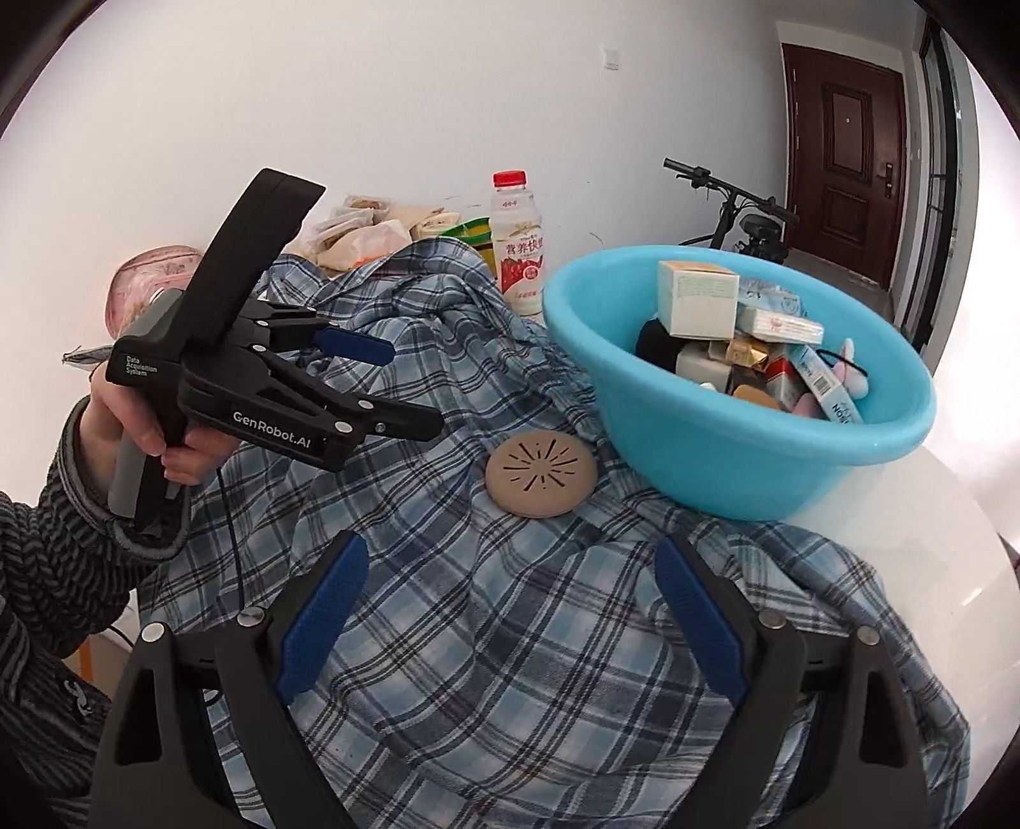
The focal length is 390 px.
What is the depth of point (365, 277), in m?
0.416
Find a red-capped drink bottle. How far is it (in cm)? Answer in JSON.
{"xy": [517, 242], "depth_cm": 43.6}
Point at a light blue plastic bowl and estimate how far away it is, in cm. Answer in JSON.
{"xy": [734, 472], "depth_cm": 18.2}
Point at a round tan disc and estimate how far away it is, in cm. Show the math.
Position in the image: (542, 472)
Endpoints: (485, 470), (597, 478)
Apparent span = sqrt((597 - 485)**2 + (478 - 470)**2) = 112 px
Real span ~ 8.1 cm
Depth = focal length * real span / apparent span = 390 * 8.1 / 112 = 28.2 cm
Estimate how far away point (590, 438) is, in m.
0.305
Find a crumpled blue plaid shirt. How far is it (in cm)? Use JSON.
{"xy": [510, 670], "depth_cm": 19.0}
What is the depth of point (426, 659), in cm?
20.0
